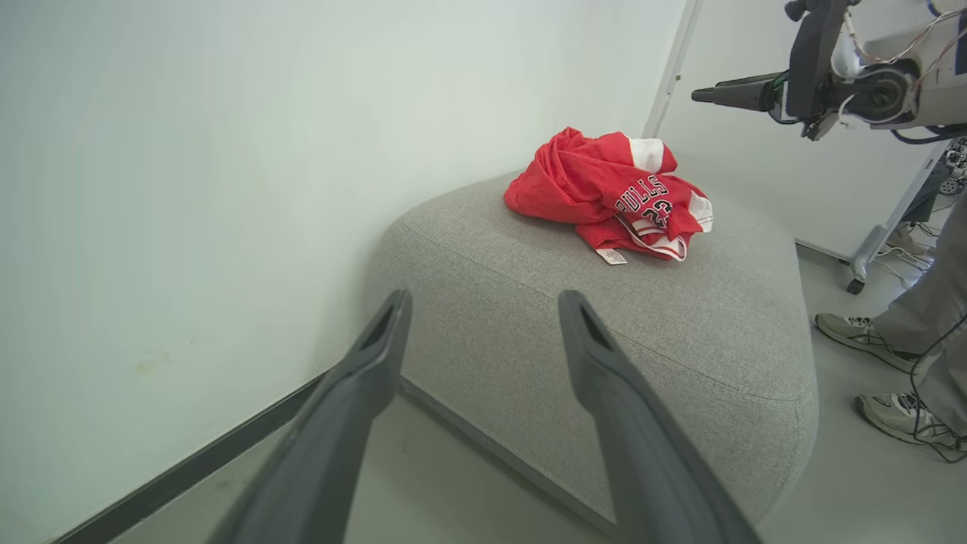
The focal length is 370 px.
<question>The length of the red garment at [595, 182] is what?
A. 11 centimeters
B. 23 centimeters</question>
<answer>B. 23 centimeters</answer>
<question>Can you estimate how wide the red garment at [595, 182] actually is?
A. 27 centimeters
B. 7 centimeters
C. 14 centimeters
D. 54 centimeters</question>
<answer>C. 14 centimeters</answer>
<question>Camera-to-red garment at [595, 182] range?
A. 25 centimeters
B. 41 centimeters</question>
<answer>B. 41 centimeters</answer>
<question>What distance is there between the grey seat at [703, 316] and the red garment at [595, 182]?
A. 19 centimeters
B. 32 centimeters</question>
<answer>A. 19 centimeters</answer>
